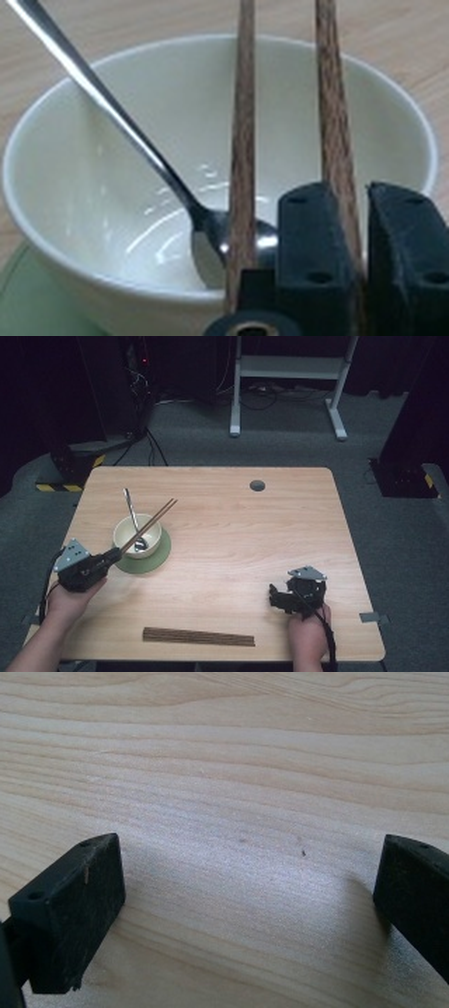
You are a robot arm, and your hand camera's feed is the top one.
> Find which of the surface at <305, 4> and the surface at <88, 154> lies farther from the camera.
surface at <305, 4>
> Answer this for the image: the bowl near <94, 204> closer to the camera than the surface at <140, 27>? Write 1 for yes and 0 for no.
1
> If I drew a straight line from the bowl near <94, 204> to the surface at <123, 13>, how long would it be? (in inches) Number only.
8.5
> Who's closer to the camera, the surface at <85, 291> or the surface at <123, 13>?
surface at <85, 291>
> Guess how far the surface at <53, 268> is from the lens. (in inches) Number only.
6.1
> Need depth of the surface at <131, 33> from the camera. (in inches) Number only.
15.0
